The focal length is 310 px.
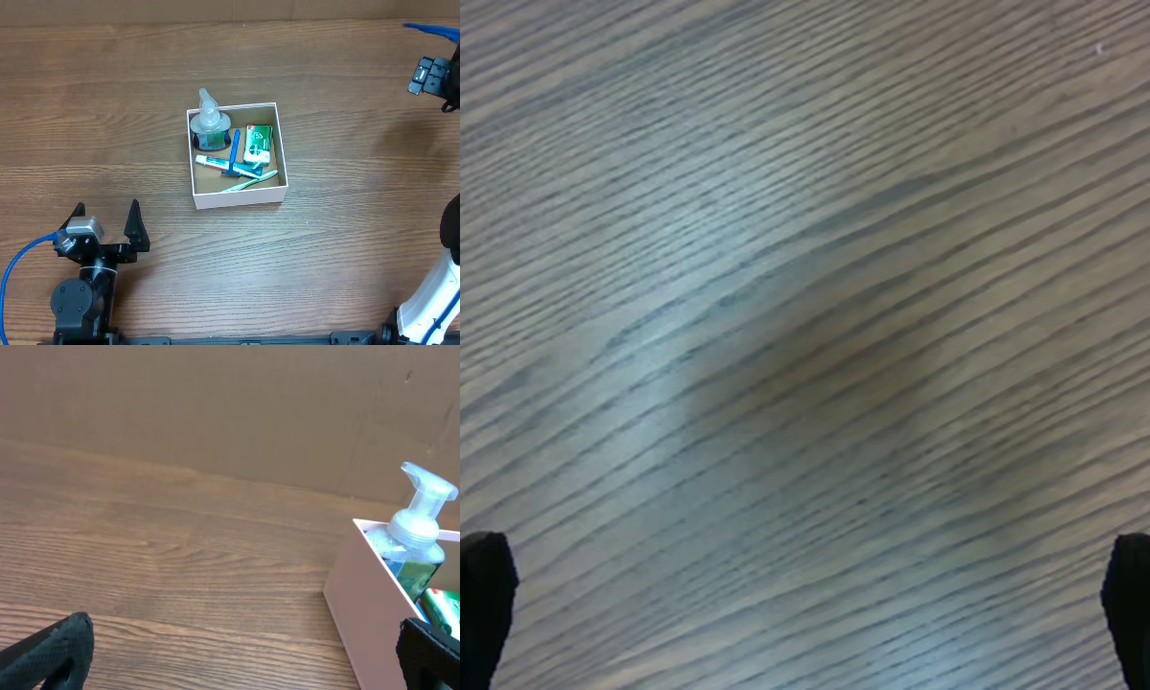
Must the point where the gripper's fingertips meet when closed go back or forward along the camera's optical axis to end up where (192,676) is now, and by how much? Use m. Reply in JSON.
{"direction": "forward", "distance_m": 0.160}

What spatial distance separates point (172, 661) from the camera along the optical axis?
26.3cm

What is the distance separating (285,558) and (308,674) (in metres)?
0.166

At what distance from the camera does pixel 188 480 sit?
22.47 inches

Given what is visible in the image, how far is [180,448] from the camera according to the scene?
59.3 cm

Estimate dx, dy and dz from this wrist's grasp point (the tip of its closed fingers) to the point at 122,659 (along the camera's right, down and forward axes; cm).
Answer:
(-9.3, 8.3, 16.4)

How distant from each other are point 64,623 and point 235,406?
51.7 centimetres

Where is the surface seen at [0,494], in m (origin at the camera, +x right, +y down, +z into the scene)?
(-0.309, -0.031, 0.435)

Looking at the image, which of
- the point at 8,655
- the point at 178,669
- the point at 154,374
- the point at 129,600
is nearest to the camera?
the point at 8,655

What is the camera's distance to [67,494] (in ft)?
1.518

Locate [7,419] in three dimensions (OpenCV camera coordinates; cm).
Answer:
(-39.9, -17.7, 57.8)

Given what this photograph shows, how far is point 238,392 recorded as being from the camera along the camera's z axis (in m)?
0.535

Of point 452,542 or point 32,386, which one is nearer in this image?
point 452,542

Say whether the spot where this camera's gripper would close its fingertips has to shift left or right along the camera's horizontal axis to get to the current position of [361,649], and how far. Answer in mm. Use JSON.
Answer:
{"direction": "right", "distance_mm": 113}

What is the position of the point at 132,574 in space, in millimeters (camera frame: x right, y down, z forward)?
(-105, 62, 344)

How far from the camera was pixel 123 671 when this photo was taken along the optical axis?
9.86 inches

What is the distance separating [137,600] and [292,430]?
1.328ft

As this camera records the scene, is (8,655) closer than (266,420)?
Yes

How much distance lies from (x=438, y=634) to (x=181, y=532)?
0.370 m

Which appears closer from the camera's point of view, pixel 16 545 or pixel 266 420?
pixel 16 545

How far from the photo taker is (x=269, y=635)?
301 millimetres

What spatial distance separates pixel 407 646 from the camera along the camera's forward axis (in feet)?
0.288

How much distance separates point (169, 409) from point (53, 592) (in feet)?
1.204

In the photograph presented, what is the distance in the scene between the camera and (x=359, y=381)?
0.517m

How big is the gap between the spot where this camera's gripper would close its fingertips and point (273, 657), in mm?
210

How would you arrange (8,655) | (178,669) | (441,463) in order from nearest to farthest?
1. (8,655)
2. (178,669)
3. (441,463)

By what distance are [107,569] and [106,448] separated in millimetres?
331
